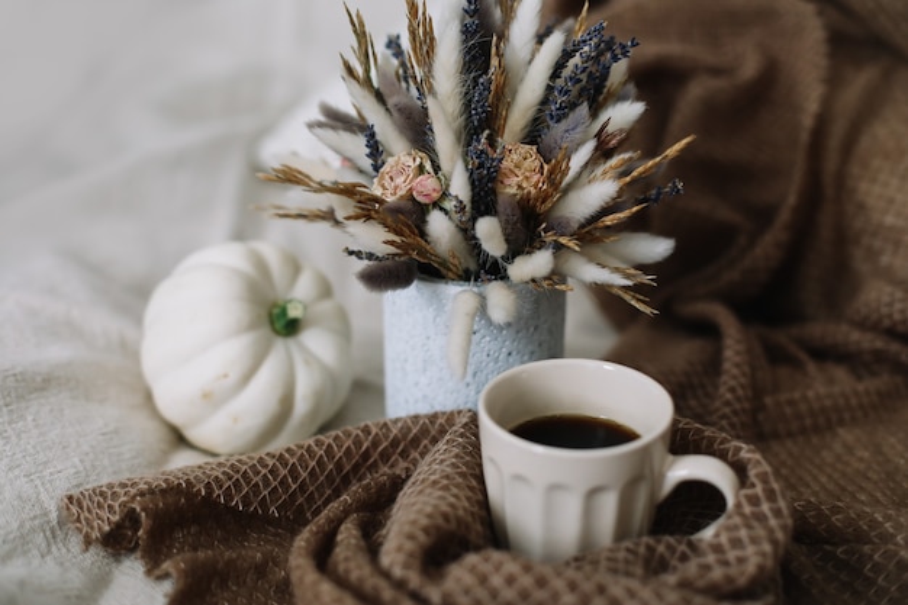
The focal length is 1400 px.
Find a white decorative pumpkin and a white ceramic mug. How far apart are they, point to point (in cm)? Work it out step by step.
White decorative pumpkin: at (245, 348), depth ≈ 77.1 cm
White ceramic mug: at (586, 478), depth ≈ 60.0 cm
Gap across the image ≈ 17.8 cm
Depth gap = 77.1 − 60.0 = 17.1 cm
Distance = √(gap across the image² + depth gap²) = √(17.8² + 17.1²) = 24.7 cm
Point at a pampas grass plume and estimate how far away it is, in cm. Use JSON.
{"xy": [533, 87], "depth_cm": 66.9}
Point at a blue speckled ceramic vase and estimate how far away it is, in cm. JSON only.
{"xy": [488, 344], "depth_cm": 71.9}
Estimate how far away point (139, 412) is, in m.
0.797
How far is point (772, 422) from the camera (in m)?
0.804
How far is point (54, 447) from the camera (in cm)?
72.8
